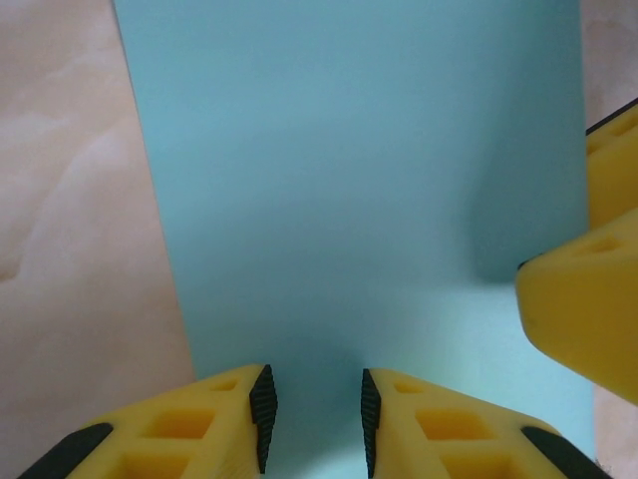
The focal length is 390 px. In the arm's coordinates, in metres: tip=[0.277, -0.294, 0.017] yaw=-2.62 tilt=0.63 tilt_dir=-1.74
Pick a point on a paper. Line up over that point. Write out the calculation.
Paper: at (364, 162)
Where the gripper would land: (308, 380)
Offset right in the image ≈ 0.014 m
Offset up in the image ≈ 0.055 m
Image right, in the arm's axes = (cos(yaw), sin(yaw)) = (cos(-2.62), sin(-2.62)) = (-0.867, -0.498)
Image up, in the arm's axes = (-sin(yaw), cos(yaw)) = (0.498, -0.867)
Move = offset right × image right + offset up × image up = 0.014 × (-0.867, -0.498) + 0.055 × (0.498, -0.867) = (0.015, -0.055) m
Target = tip + move = (0.277, -0.294) + (0.015, -0.055) = (0.292, -0.349) m
Distance to move = √(0.015² + (-0.055)²) = 0.057 m
Already lined up (within 0.02 m)? 0.057 ≥ 0.02, so no
